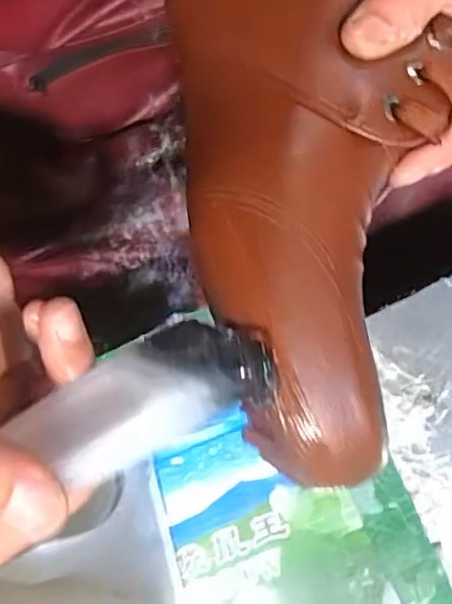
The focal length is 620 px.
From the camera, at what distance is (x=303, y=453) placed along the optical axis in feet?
0.690

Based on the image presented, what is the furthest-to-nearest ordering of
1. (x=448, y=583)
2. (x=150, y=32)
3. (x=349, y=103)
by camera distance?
1. (x=150, y=32)
2. (x=448, y=583)
3. (x=349, y=103)

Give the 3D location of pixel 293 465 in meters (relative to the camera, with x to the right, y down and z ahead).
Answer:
(0.023, 0.056, 0.218)

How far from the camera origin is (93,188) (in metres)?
0.489

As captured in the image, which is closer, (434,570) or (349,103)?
(349,103)

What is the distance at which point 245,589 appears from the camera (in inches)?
14.58

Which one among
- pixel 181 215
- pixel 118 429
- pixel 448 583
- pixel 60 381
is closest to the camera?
pixel 118 429

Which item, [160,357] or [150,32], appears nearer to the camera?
[160,357]

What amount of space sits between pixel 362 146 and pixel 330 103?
2.2 cm

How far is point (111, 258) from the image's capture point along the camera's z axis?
51.3 centimetres

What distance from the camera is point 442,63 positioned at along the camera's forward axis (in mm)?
259

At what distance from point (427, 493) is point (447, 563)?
39 millimetres

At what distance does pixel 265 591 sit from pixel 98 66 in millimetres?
381

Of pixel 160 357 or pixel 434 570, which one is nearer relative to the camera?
pixel 160 357

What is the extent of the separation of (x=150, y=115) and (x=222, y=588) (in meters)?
0.363

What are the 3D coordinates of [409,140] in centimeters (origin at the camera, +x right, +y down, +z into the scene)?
(7.3, -6.4, 24.3)

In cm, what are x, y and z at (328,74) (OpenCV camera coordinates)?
(4.2, -9.4, 25.0)

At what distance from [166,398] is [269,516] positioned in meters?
0.211

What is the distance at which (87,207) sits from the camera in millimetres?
489

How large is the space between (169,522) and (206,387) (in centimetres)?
20.2

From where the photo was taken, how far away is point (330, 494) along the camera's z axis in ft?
1.243

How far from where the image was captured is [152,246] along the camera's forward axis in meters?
0.516

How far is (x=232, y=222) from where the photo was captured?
0.227 meters
